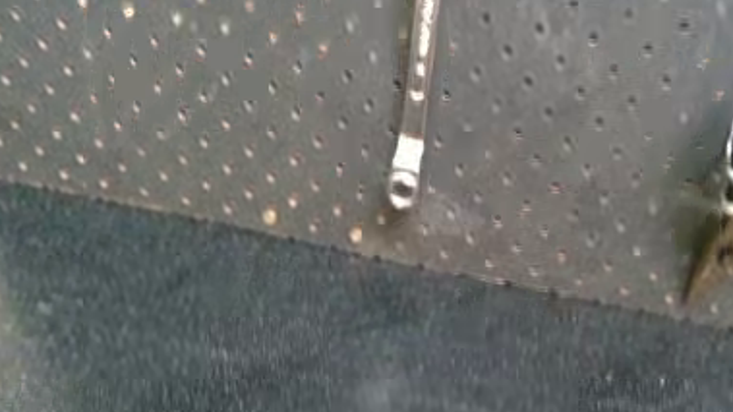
Taking 67 cm as the threshold, is the spot at (x=664, y=314) beyond it from the camera? Write 1 for yes and 0 for no. Answer: 0
What is the depth value of the spot at (x=209, y=153)? Use a full sentence. Answer: The distance from the camera to the spot at (x=209, y=153) comes out to 37 cm.
Is the spot at (x=395, y=12) nearer to the point the photo was taken from than the spot at (x=89, y=89)? Write 1 for yes and 0 for no. Answer: 1
